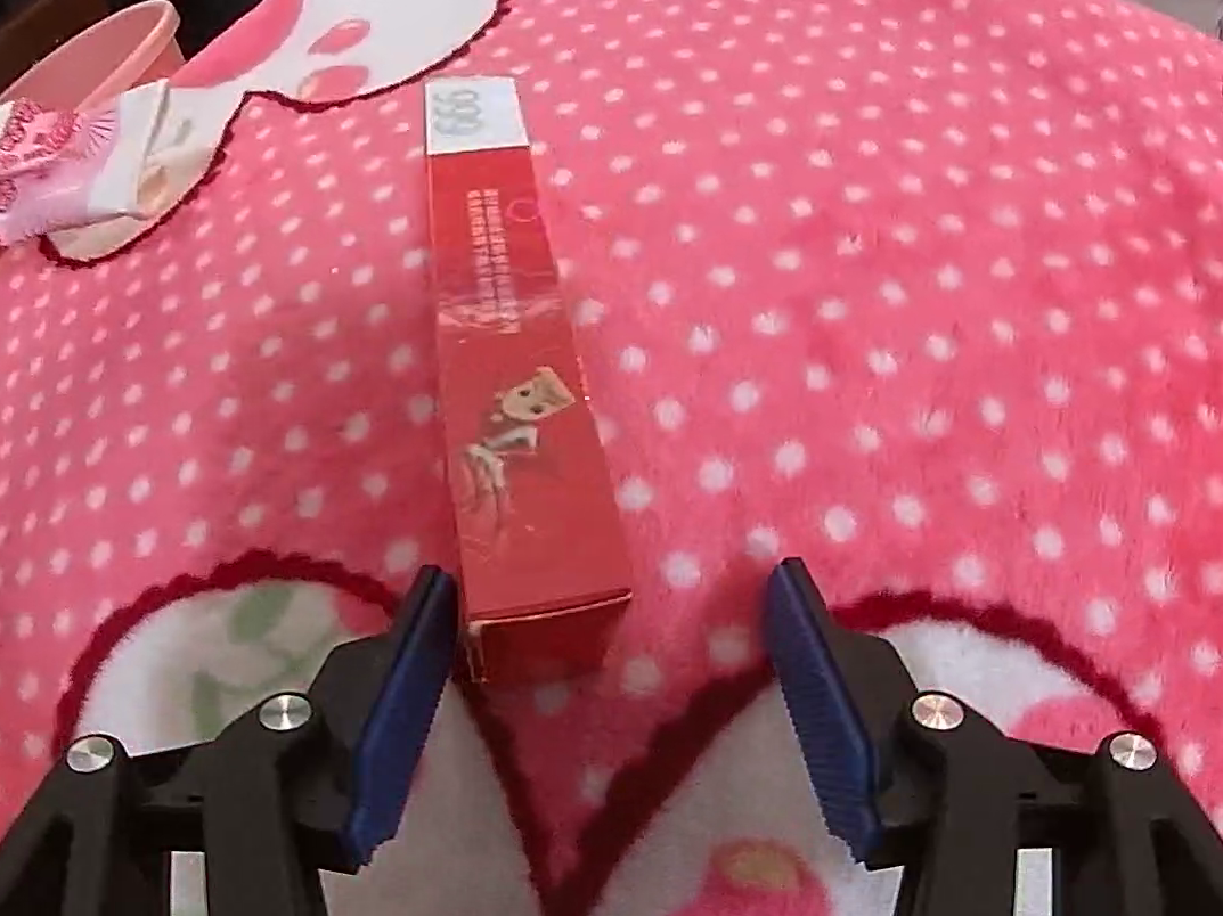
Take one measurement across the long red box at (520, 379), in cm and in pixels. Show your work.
True size: about 2.3 cm
Endpoints: (437, 390), (582, 371)
Size in the image = sqrt((582 - 437)^2 + (390 - 371)^2) = 146 px
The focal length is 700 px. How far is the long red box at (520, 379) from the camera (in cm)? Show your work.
Distance = focal length * true size / size in the image = 700 * 2.3 / 146 = 11.0 cm
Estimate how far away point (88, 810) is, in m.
0.05
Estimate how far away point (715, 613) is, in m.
0.12
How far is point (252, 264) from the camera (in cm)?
19.9
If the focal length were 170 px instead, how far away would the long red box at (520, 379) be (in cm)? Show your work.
Distance = focal length * true size / size in the image = 170 * 2.3 / 146 = 2.7 cm
